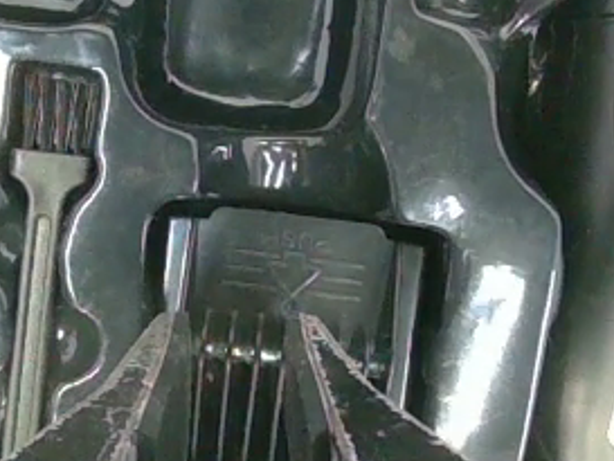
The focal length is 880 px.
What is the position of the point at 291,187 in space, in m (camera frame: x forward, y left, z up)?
(0.152, 0.003, 0.007)

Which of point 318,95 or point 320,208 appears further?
point 318,95

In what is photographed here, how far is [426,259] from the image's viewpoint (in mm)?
156

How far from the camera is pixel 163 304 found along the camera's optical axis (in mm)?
150

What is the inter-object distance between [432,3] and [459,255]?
1.70 inches

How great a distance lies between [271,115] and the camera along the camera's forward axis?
166 mm

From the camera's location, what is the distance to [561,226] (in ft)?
0.52

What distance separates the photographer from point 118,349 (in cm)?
14.7

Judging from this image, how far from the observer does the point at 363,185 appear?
152mm

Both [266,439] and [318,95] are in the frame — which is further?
[318,95]

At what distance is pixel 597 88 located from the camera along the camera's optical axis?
0.507 feet

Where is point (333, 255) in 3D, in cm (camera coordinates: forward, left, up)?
(15.4, -0.4, -0.4)

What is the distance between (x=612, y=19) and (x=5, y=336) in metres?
0.12

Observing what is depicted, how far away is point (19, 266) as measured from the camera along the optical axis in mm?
145

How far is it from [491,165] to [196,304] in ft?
0.18

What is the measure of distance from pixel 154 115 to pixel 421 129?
0.148 feet

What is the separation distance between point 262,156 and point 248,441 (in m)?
0.05

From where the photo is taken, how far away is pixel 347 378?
11.2 centimetres

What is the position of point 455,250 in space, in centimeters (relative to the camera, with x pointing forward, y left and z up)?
(15.4, -2.5, -0.3)

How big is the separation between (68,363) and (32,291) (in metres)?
0.01
